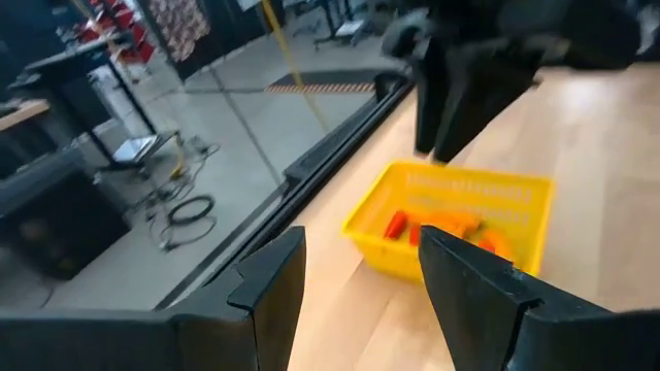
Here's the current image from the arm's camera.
For point x=133, y=174 and point x=480, y=339, how much farther from the camera is the first?
264.5 centimetres

Camera distance of point x=103, y=211?
201.4 centimetres

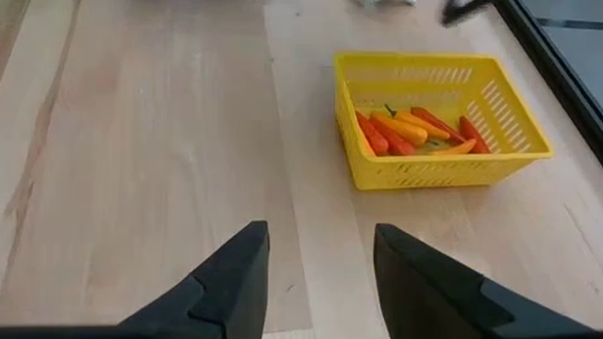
Camera distance of point x=272, y=119?
36.3 centimetres

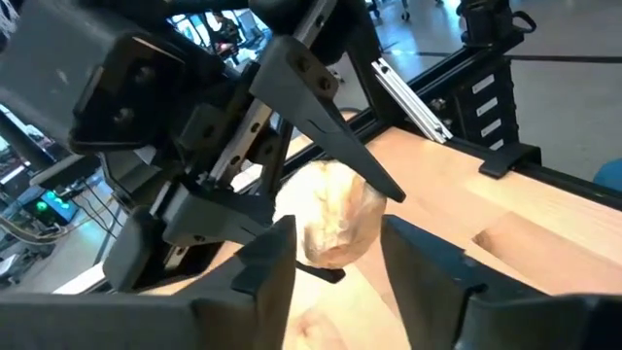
Camera distance of point x=276, y=85?
13.1 centimetres

